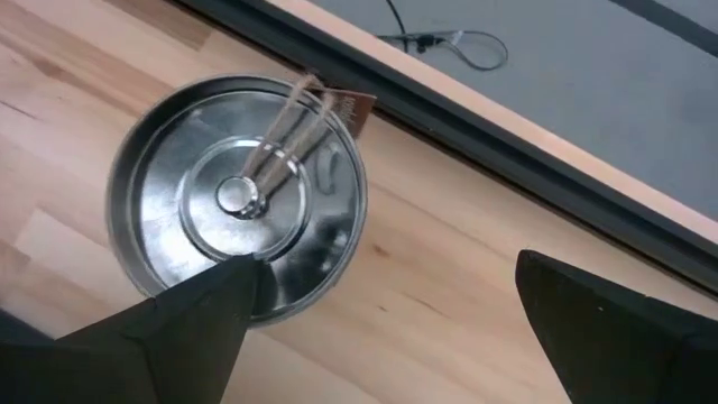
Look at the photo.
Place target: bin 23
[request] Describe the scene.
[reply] A round, shiny metal container with a knobbed lid sits on a light wooden surface, with a string and a brown tag attached to it. Two dark gripper fingers reach in from the bottom of the view. Beyond a dark rail and the wooden edge is a grey area with a thin cable on it.
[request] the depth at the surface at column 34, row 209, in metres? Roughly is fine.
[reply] approximately 0.19 metres
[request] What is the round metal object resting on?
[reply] A light wooden surface
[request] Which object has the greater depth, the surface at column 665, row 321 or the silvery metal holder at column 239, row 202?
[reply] the silvery metal holder at column 239, row 202
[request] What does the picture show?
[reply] A gripper's view of a round metal lidded container with a brown tag on a wooden surface.
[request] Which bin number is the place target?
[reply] Bin 23
